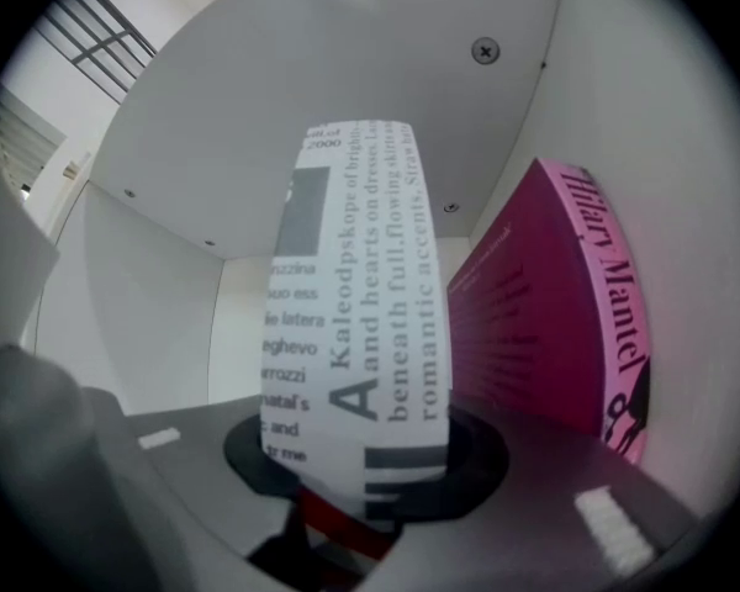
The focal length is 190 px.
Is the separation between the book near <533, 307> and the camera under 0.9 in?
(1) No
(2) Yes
(1)

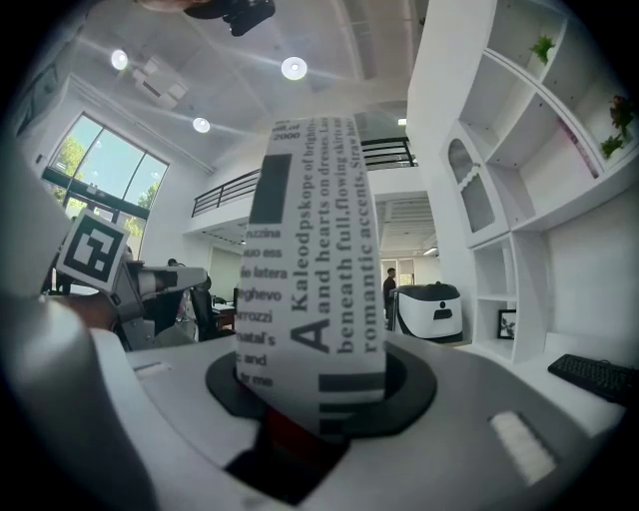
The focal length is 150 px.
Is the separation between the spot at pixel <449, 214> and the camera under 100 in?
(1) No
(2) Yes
(2)

